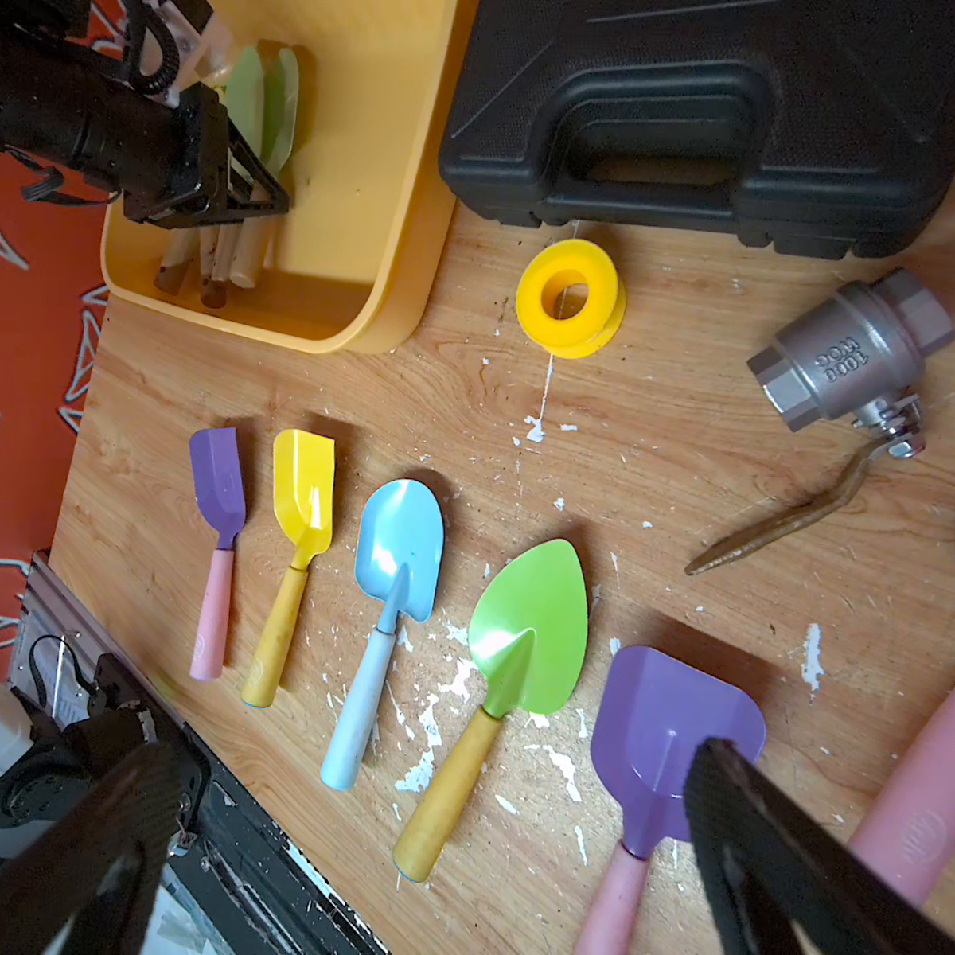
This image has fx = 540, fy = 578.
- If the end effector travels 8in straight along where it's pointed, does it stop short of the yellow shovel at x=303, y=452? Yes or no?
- Yes.
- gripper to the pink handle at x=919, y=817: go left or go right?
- Right.
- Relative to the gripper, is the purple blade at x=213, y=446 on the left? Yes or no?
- Yes.
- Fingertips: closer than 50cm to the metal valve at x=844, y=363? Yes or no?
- Yes.
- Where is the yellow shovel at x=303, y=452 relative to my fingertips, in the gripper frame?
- 0.103m to the left, 0.088m down, 0.311m forward.
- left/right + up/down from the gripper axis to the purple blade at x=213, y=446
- 0.198m to the left, 0.109m down.
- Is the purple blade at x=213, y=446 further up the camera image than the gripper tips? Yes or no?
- Yes.
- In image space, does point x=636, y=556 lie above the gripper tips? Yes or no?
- Yes.
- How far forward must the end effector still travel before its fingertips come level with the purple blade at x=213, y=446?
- About 0.368m.
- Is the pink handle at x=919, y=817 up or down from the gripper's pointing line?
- Down.
